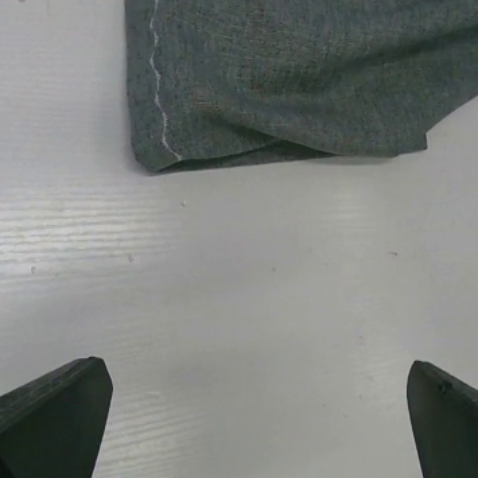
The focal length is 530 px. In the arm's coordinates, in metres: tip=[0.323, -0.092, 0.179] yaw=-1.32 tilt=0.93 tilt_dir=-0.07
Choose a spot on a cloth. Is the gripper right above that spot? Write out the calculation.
Cloth: pixel (249, 73)
Spot straight below the gripper: (156, 330)
Error right in the image ~ 0.047 m
Error up in the image ~ 0.146 m
Image right, in the arm's axes = (cos(yaw), sin(yaw)) = (cos(-1.32), sin(-1.32)) = (0.248, -0.969)
Image up, in the arm's axes = (-sin(yaw), cos(yaw)) = (0.969, 0.248)
Move = error right * image right + error up * image up = 0.047 * (0.248, -0.969) + 0.146 * (0.969, 0.248) = (0.153, -0.009) m
Goal = tip + move = (0.323, -0.092) + (0.153, -0.009) = (0.476, -0.101) m
Length of the move = sqrt(0.153**2 + (-0.009)**2) = 0.153 m
Lined up (within 0.02 m)? 0.153 >= 0.02, so no
